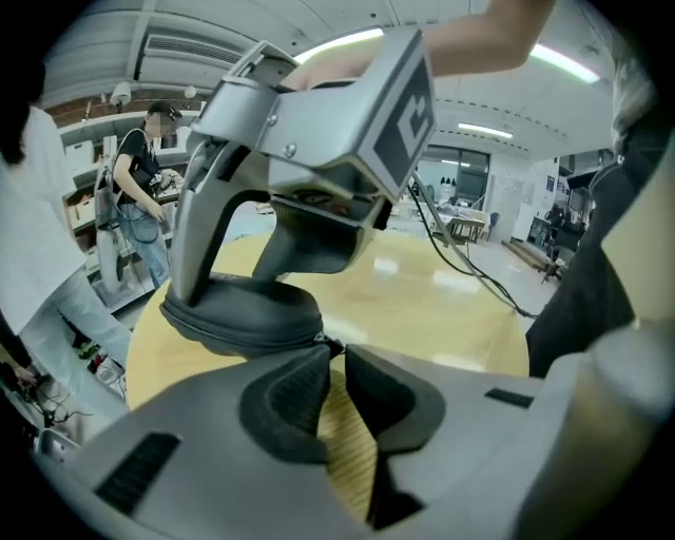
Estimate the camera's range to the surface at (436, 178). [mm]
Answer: 3855 millimetres.
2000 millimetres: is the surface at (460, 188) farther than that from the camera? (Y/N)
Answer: Y.
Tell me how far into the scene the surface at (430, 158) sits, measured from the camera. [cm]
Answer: 375.9 centimetres.
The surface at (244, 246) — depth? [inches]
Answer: 13.8 inches.
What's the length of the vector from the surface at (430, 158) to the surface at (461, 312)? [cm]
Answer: 548.8 centimetres.
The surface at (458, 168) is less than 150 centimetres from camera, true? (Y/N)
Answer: N.
